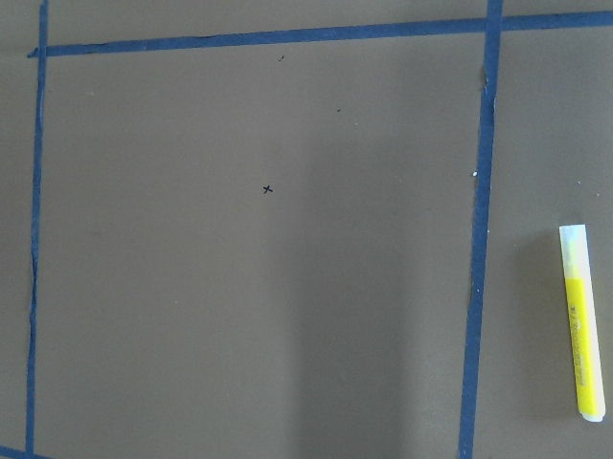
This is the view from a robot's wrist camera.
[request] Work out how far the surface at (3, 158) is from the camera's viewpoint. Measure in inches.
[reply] Approximately 17 inches.
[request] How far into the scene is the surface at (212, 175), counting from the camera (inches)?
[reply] Approximately 15 inches.
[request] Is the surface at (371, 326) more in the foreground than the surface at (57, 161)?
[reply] Yes.
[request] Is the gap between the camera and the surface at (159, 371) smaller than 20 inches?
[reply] Yes.
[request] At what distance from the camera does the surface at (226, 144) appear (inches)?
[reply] Approximately 15 inches.
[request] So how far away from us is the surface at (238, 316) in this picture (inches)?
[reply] Approximately 15 inches.
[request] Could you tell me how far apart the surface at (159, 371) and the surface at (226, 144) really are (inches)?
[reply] Approximately 8 inches.
